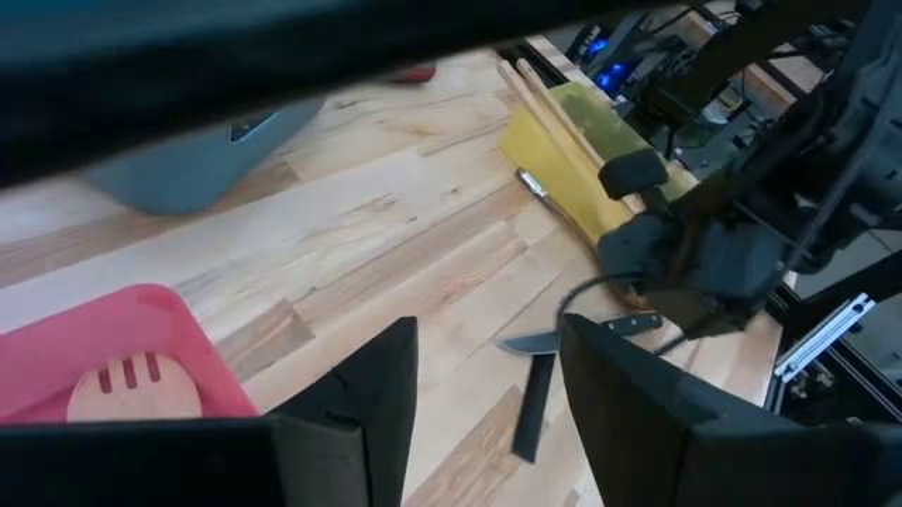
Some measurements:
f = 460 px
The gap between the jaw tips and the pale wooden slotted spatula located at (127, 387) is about 27 centimetres.
